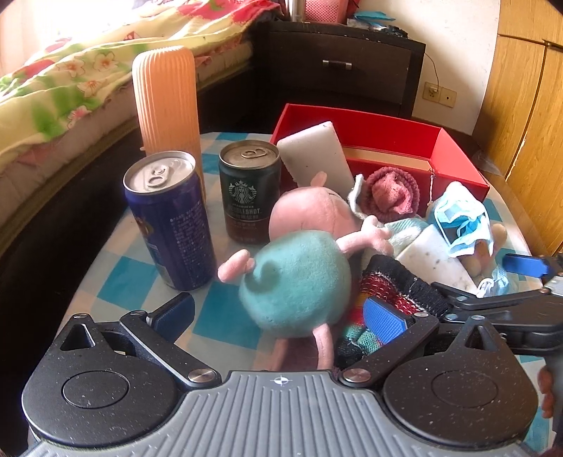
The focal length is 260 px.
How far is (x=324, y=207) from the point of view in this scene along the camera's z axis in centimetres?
19.4

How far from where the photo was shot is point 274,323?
6.08 inches

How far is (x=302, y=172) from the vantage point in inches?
9.95

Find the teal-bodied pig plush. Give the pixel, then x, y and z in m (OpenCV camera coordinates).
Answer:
(299,278), at (0.011, 0.023, 0.151)

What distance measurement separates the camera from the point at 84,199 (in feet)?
0.909

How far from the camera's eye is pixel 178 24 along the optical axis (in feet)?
1.717

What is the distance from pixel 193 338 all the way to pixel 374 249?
0.513 feet

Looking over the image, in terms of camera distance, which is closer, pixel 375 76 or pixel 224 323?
pixel 224 323

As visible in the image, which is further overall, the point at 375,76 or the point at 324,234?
the point at 375,76

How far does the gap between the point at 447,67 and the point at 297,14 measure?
721 millimetres

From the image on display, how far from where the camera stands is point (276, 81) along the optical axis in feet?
2.492

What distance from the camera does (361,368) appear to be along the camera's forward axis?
6.3 cm

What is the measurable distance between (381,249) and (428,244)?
4.8 centimetres

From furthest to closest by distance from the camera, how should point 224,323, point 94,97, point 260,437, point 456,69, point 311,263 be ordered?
point 456,69 > point 94,97 > point 224,323 > point 311,263 > point 260,437

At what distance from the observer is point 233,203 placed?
0.228 meters

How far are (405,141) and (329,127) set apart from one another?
0.827 ft

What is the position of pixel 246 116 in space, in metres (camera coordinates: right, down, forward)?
(-0.112, -0.394, 0.782)

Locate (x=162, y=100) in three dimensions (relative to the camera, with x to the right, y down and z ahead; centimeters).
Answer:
(-9.8, -11.5, 18.1)
